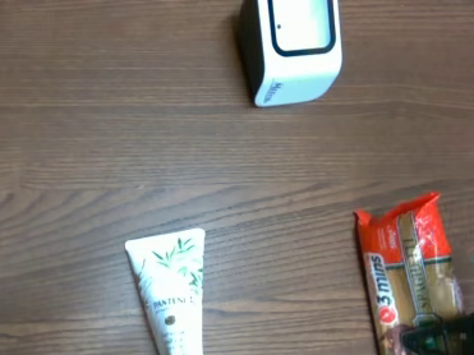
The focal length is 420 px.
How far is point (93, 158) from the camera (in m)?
0.42
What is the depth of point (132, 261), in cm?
40.4
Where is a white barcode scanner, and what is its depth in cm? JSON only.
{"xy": [289, 32], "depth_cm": 41.2}
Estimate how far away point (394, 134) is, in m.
0.50
